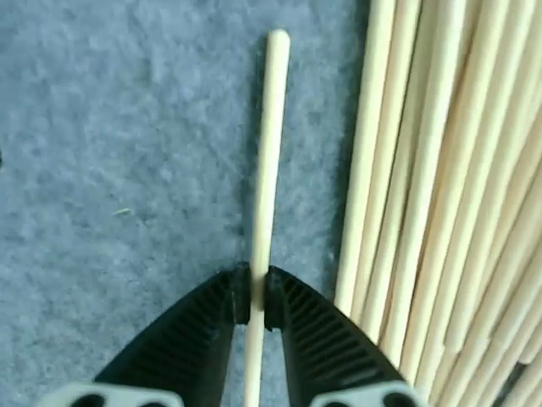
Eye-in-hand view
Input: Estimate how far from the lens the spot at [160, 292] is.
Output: ~12.7 cm
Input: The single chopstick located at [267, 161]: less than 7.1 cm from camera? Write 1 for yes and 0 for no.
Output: 0
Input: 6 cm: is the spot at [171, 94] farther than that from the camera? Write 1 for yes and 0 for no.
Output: 1
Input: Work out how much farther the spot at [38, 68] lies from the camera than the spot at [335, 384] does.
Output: ~2.1 cm
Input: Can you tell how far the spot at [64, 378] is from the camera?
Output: ~14.2 cm
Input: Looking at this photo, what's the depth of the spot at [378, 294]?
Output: ~12.5 cm
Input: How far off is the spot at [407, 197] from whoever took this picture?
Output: ~11.3 cm
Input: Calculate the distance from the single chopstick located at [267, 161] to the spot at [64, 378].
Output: ~11.3 cm
